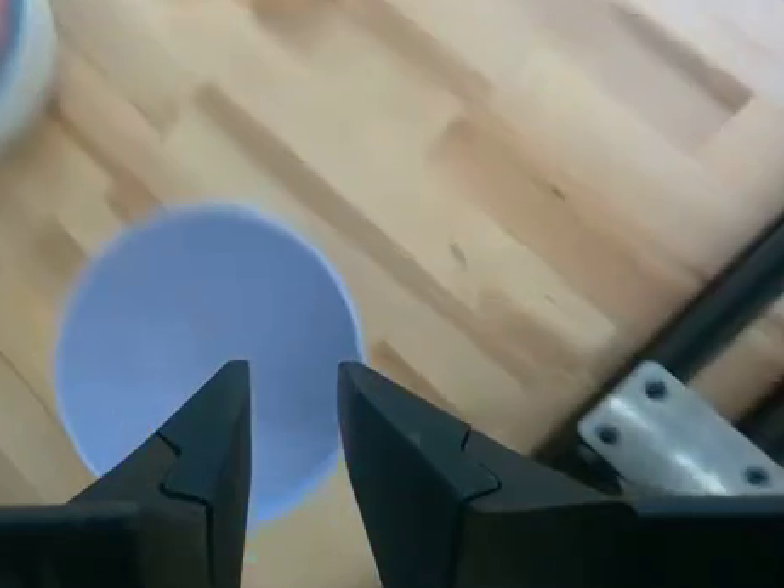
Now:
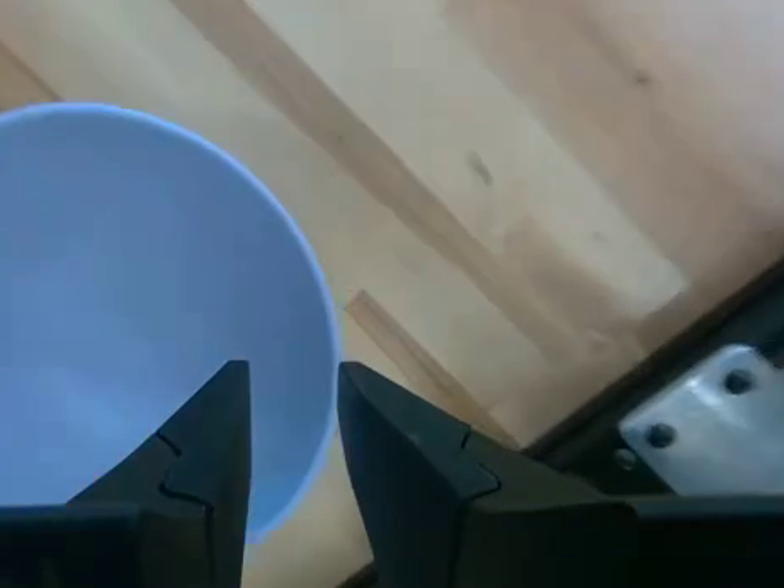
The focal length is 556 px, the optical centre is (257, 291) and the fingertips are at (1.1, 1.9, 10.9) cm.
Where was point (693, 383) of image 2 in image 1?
[624, 393]
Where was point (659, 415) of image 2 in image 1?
[605, 419]
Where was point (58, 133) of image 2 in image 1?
[185, 229]
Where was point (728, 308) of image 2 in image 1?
[646, 345]
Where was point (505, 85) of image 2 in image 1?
[470, 200]
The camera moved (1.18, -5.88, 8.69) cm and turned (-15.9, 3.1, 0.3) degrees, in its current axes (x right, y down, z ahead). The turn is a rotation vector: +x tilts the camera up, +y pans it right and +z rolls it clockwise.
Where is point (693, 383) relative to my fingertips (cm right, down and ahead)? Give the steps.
In image 1: (624, 393)
Lens distortion: small
Without the rotation = (624, 393) rotated by (15.9, -3.1, -0.3) degrees = (579, 235)
Parallax in y = 235 − 383 = -148 px
Pixels from centre = 235 − 291 = -56 px
Depth = (focal length × move down − pixels from centre × move ahead) / parallax = (556 × (-5.88) − (-56) × 8.69) / (-148) = (-3269.28 − (-486.64)) / (-148) = -2782.64 / (-148) = 18.8 cm
Right of the camera ≈ 14.9 cm
Down from the camera ≈ 3.1 cm
From the fingertips = (right, down, depth) − fingertips = (14.9, 3.1, 18.8) − (1.1, 1.9, 10.9) = (13.8, 1.2, 7.9) cm
Between the fingers? no
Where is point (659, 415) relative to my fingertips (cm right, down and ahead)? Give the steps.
In image 1: (605, 419)
Lens distortion: small
Without the rotation = (605, 419) rotated by (15.9, -3.1, -0.3) degrees = (557, 259)
Parallax in y = 259 − 415 = -156 px
Pixels from centre = 259 − 291 = -32 px
Depth = (focal length × move down − pixels from centre × move ahead) / parallax = (556 × (-5.88) − (-32) × 8.69) / (-156) = (-3269.28 − (-278.08)) / (-156) = -2991.2 / (-156) = 19.2 cm
Right of the camera = (x − centre x) × depth / focal length = (659 − 257) × 19.2 / 556 = 13.9 cm
Down from the camera = (y − centre y) × depth / focal length = (415 − 291) × 19.2 / 556 = 4.3 cm
From the fingertips = (right, down, depth) − fingertips = (13.9, 4.3, 19.2) − (1.1, 1.9, 10.9) = (12.8, 2.4, 8.3) cm
Between the fingers? no
